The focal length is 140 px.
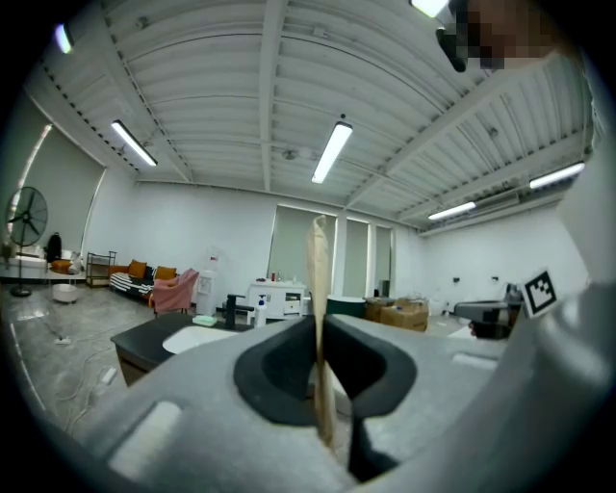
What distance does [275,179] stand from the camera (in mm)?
2840

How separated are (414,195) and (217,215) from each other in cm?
439.8

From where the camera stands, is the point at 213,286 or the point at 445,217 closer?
the point at 213,286

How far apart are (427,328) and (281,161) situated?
4282 mm

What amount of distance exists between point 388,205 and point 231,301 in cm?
386.0

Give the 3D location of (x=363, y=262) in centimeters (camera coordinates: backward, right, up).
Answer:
(-366.7, 130.3, -45.5)

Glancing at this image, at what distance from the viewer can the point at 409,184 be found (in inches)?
96.23

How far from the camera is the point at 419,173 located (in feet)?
6.856

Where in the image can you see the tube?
(318,270)

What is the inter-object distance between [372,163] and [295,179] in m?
1.525

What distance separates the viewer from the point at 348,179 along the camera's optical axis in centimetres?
265.5

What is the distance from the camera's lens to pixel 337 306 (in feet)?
8.194

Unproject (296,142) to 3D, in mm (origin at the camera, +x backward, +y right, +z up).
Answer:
(-1846, -241, 1501)

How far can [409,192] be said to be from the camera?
2695 mm

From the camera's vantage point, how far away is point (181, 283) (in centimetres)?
159.0

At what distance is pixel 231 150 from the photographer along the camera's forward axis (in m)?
1.982

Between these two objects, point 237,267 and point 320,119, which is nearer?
point 320,119

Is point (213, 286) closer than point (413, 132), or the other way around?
point (413, 132)
